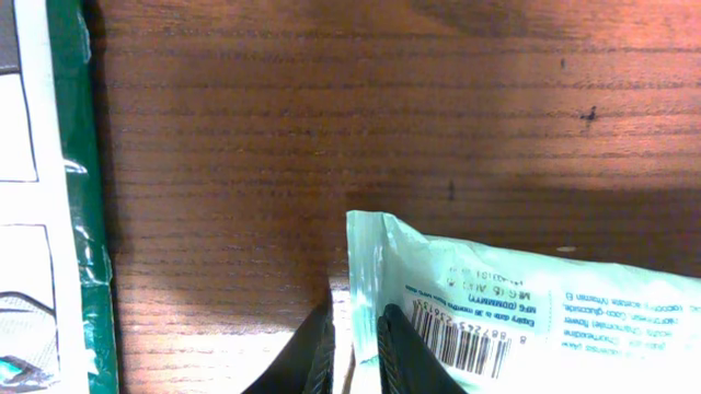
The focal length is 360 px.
**Question:** Pulling the barcode located at (473, 349) toward the side edge of the photo it's closest to: left or right?
A: right
B: left
**Answer:** A

**Question:** To bring the package located at (537, 323) and the gripper together by moving only the package located at (537, 323), which way should it go in the camera view: left or right?
A: right
B: left
**Answer:** B

